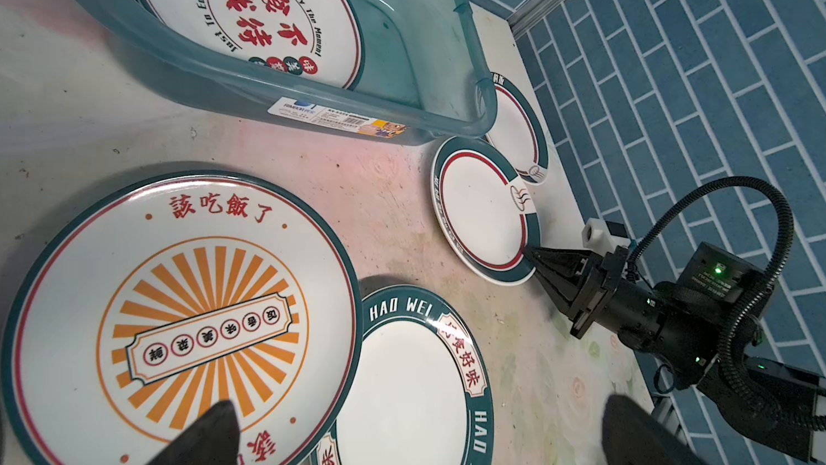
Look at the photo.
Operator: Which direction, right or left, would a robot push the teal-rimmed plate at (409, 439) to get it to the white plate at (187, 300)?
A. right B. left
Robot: B
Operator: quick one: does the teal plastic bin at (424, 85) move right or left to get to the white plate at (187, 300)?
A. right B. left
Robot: B
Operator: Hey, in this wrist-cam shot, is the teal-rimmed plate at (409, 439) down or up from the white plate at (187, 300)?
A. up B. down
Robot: B
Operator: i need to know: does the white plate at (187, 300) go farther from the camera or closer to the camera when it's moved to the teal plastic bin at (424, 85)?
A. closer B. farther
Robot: B
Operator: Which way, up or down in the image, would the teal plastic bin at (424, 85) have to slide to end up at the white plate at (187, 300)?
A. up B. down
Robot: B
